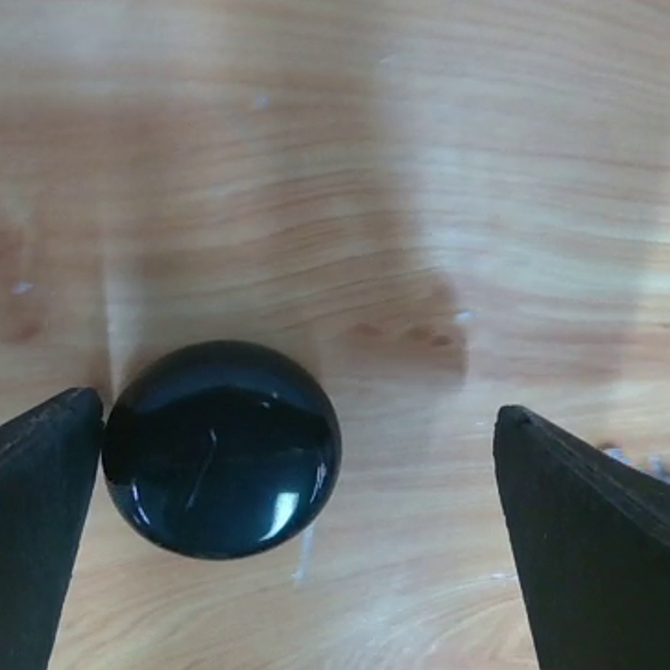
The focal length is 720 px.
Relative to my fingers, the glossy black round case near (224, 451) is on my left.
